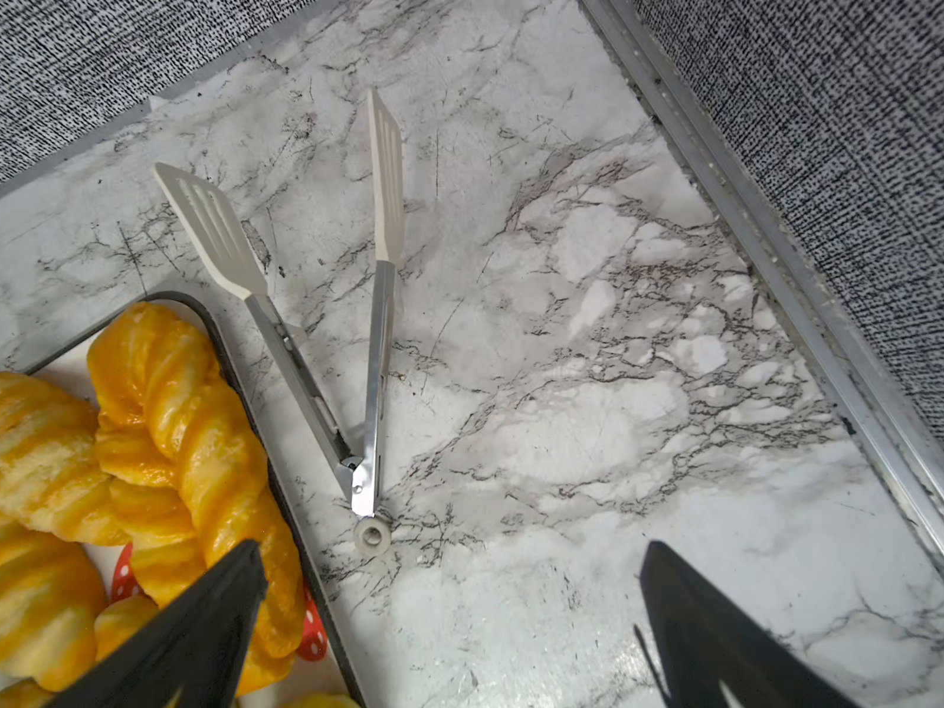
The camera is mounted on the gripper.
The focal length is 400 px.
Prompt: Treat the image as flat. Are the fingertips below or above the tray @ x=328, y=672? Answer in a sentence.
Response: The fingertips appear above the tray @ x=328, y=672 in the image.

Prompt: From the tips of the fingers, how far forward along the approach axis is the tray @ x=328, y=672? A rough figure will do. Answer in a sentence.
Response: Looking down the gripper's axis, the fingertips are behind the tray @ x=328, y=672 by 7 cm.

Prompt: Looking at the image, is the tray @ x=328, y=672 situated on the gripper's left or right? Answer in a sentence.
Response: For alignment with the tray @ x=328, y=672, the direction of travel is left.

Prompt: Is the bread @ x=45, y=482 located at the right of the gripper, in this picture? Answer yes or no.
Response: no

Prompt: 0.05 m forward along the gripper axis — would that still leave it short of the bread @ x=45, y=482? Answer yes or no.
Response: yes

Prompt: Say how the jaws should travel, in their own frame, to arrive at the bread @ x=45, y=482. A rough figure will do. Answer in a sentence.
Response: The fingertips will meet the bread @ x=45, y=482 after a gripper-frame move of 24 cm to the left, 9 cm down and 12 cm forward.

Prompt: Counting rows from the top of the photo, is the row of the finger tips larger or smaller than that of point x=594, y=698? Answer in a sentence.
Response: The row number is smaller for the finger tips.

